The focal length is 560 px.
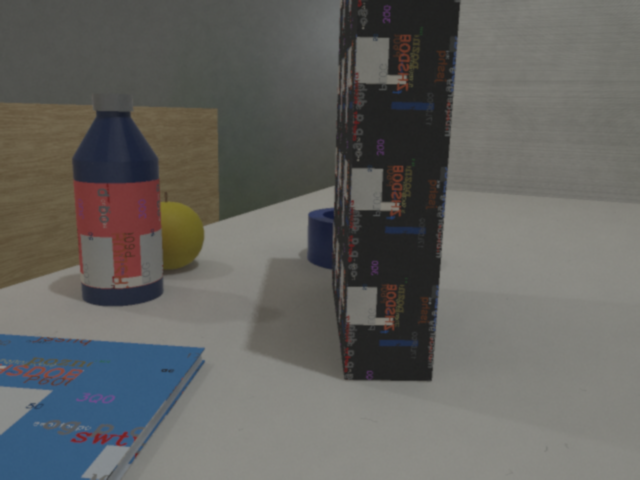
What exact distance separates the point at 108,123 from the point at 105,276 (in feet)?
0.389

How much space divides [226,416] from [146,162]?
228 mm

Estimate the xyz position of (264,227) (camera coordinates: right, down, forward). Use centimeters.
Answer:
(-7.5, -1.7, 75.7)

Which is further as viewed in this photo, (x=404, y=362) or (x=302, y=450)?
(x=404, y=362)

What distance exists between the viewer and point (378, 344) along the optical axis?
32.5 centimetres

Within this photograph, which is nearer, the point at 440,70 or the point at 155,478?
the point at 155,478

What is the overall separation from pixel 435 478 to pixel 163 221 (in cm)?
35.6

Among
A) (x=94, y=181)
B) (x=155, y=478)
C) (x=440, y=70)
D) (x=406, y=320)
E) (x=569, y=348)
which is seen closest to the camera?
(x=155, y=478)

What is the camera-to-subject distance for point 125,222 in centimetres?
43.1

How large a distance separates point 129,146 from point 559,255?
19.01 inches

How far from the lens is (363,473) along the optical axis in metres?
0.245

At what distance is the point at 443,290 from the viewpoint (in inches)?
19.85

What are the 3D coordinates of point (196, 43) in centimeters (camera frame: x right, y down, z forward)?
(-68.1, -108.4, 307.3)

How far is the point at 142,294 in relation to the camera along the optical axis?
1.478ft

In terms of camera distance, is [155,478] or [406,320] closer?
[155,478]

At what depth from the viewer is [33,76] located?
3.289m

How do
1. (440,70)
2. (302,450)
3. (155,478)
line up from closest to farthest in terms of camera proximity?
(155,478) < (302,450) < (440,70)

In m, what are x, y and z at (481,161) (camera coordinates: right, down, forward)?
(0.333, -0.162, 1.148)

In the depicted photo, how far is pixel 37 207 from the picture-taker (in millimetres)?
920

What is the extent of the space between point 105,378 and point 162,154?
961mm

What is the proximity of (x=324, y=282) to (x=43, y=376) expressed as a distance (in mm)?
267

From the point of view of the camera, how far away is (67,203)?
3.207 feet

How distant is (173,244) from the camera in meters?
0.517
